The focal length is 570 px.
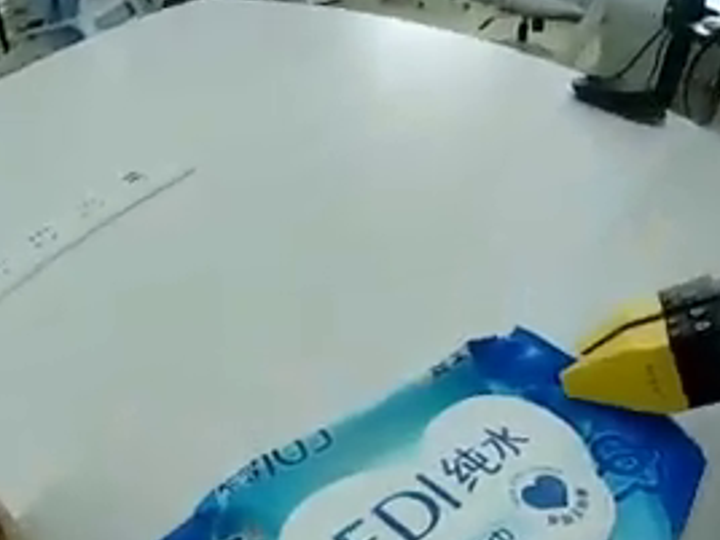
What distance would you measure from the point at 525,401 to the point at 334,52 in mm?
537

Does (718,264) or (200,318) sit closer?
(200,318)

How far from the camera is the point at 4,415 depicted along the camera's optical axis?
24.7cm

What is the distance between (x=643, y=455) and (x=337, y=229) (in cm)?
22.6

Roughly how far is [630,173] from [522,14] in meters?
2.324

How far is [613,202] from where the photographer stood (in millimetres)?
386

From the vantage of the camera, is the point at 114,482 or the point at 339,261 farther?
the point at 339,261

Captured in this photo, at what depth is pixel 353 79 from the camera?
0.549m

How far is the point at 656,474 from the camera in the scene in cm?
16.4

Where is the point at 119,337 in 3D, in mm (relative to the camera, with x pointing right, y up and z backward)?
(-128, -30, -284)

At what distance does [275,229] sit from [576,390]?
21.6 cm

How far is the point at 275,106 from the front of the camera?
0.501m

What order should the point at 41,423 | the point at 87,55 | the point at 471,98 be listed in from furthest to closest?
the point at 87,55
the point at 471,98
the point at 41,423

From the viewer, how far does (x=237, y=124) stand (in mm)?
473

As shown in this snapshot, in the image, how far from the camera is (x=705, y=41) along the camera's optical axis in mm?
600

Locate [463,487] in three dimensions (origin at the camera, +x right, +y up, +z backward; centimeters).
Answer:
(3.0, -6.1, -15.0)

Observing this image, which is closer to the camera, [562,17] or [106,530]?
[106,530]

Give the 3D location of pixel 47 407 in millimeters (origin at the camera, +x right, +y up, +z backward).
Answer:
(-159, -58, -250)

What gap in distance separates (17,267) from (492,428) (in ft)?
1.082

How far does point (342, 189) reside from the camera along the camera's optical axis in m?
0.383

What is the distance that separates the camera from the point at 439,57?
0.615 m

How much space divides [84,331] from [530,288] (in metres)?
0.248

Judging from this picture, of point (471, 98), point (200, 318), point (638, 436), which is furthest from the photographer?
point (471, 98)
